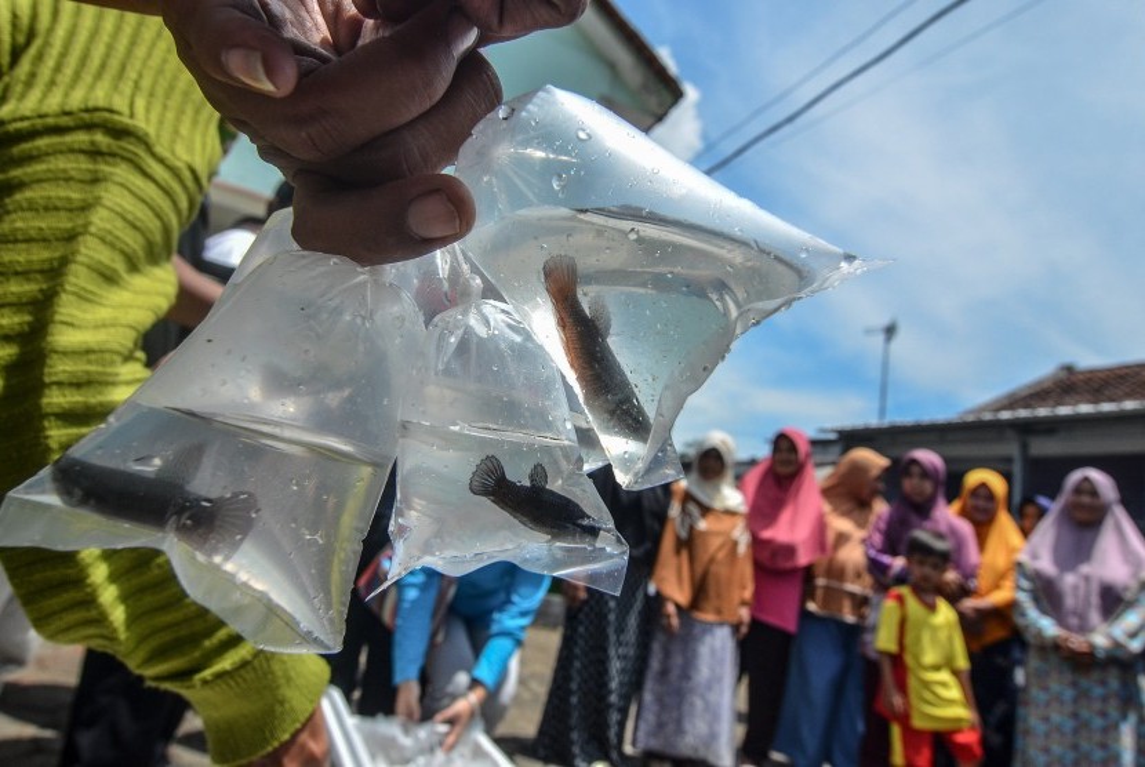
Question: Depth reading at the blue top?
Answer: 11.9ft

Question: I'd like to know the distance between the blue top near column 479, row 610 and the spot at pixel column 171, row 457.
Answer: 7.4ft

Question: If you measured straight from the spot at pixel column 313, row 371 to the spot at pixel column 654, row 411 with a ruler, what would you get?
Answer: 1.4ft

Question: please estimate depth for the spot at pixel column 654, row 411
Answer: 4.8ft

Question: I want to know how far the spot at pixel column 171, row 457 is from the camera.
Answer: 4.8ft

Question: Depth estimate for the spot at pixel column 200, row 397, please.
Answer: 4.8ft

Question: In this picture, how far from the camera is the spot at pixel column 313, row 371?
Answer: 4.8ft

